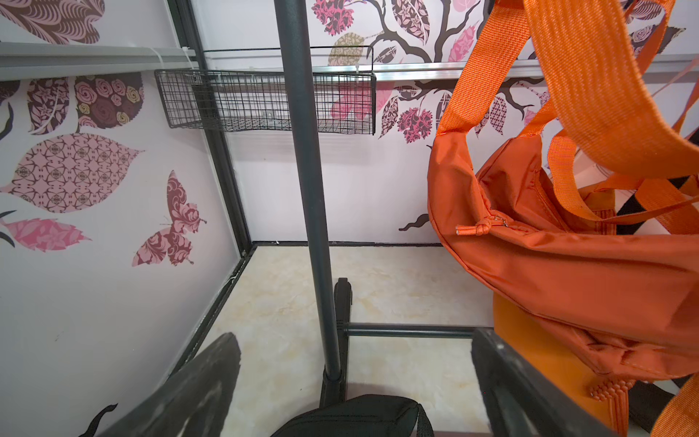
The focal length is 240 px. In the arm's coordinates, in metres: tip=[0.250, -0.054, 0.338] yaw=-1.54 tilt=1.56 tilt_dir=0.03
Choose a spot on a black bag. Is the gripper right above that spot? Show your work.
Black bag: at (372, 414)
Going straight down, the gripper lands: below the picture
Offset right in the picture ≈ 0.020 m
Offset up in the picture ≈ 0.101 m
Picture right, in the arm's axes = (cos(yaw), sin(yaw)) = (cos(-1.54), sin(-1.54)) = (0.031, -1.000)
Picture up, in the arm's axes = (-sin(yaw), cos(yaw)) = (1.000, 0.031)
Move = offset right * picture right + offset up * picture up = 0.020 * (0.031, -1.000) + 0.101 * (1.000, 0.031) = (0.102, -0.017) m
Goal = tip + move = (0.250, -0.054) + (0.102, -0.017) = (0.352, -0.071) m
Distance to move = sqrt(0.102^2 + (-0.017)^2) = 0.103 m
Lined up (within 0.02 m)? 0.103 >= 0.02, so no
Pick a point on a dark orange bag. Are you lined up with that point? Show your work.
Dark orange bag: at (608, 288)
Going straight down, the gripper lands: below the picture
Offset right in the picture ≈ 0.211 m
Offset up in the picture ≈ 0.090 m
Picture right, in the arm's axes = (cos(yaw), sin(yaw)) = (cos(-1.54), sin(-1.54)) = (0.031, -1.000)
Picture up, in the arm's axes = (-sin(yaw), cos(yaw)) = (1.000, 0.031)
Move = offset right * picture right + offset up * picture up = 0.211 * (0.031, -1.000) + 0.090 * (1.000, 0.031) = (0.097, -0.208) m
Goal = tip + move = (0.250, -0.054) + (0.097, -0.208) = (0.347, -0.262) m
Distance to move = sqrt(0.097^2 + (-0.208)^2) = 0.230 m
Lined up (within 0.02 m)? 0.230 >= 0.02, so no
